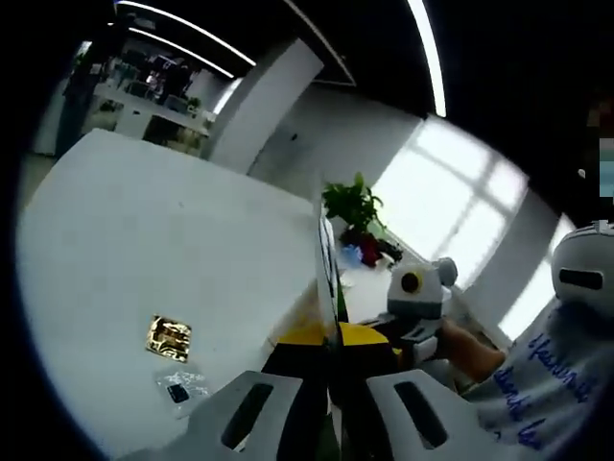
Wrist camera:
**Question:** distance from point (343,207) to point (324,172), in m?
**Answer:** 1.94 metres

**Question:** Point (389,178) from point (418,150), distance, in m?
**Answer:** 0.56 metres

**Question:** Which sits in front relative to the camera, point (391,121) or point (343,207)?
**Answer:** point (343,207)

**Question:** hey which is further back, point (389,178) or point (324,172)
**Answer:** point (324,172)

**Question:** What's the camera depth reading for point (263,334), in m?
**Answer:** 0.31 metres

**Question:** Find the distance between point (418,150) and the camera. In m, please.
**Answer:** 2.28 metres

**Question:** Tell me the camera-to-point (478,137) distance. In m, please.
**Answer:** 1.90 metres

